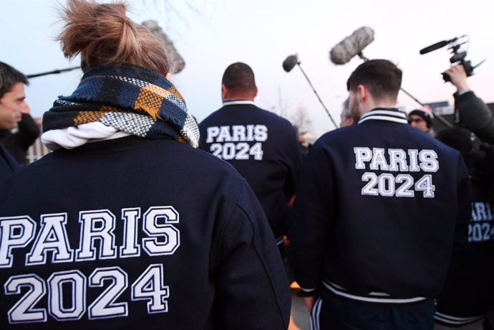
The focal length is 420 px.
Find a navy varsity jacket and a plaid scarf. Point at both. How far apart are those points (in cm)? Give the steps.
Navy varsity jacket: at (379, 212), depth ≈ 141.7 cm
Plaid scarf: at (126, 104), depth ≈ 92.5 cm
Difference across the image ≈ 77.3 cm
Depth difference = 141.7 - 92.5 = 49.2 cm
Straight-line distance = sqrt(difference across the image^2 + depth difference^2) = sqrt(77.3^2 + 49.2^2) = 91.6 cm
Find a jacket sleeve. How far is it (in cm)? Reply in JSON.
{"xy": [313, 220], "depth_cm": 150.4}
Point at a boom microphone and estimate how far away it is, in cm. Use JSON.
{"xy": [291, 66], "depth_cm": 289.6}
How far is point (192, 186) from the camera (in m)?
0.944
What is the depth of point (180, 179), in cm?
94.3
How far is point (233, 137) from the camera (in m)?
2.000
